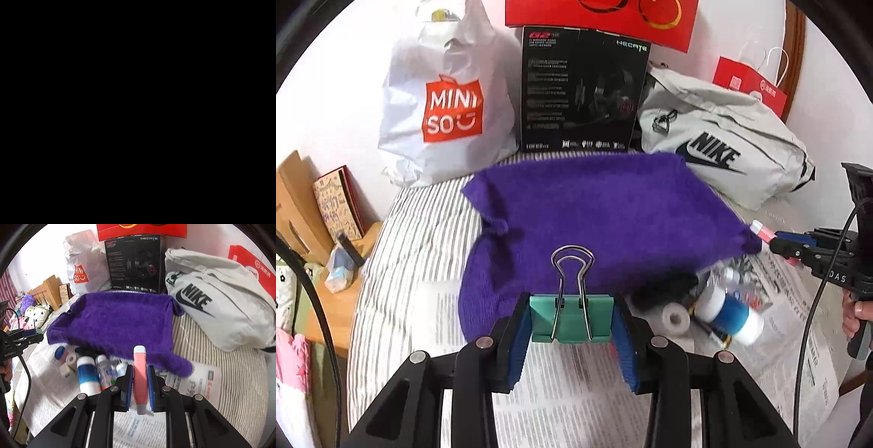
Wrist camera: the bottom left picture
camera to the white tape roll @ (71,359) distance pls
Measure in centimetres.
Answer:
19 centimetres
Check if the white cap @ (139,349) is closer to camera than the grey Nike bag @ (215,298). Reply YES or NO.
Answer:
YES
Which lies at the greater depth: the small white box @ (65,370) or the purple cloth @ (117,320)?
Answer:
The purple cloth
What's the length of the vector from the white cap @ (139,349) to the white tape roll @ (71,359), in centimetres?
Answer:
16 centimetres
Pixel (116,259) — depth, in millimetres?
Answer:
304 millimetres
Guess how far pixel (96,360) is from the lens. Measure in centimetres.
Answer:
19 centimetres
